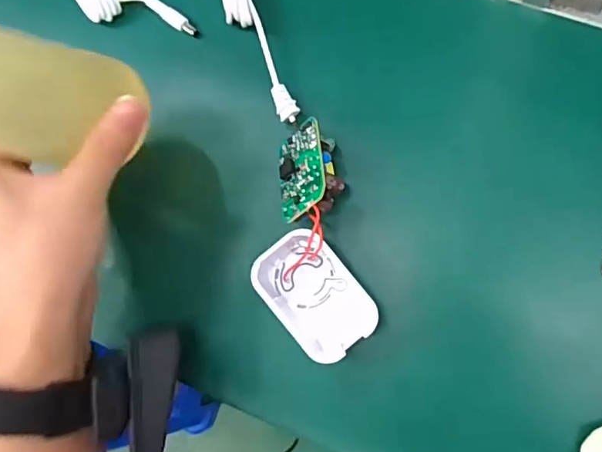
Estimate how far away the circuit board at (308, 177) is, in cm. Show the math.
Edge pixels: (302, 119), (310, 214)
Physical size ≈ 5.7 cm
Apparent size = sqrt((310 - 302)^2 + (214 - 119)^2) = 95 px
Focal length ≈ 540 px
Distance from the camera = focal length * physical size / apparent size = 540 * 5.7 / 95 = 32.4 cm
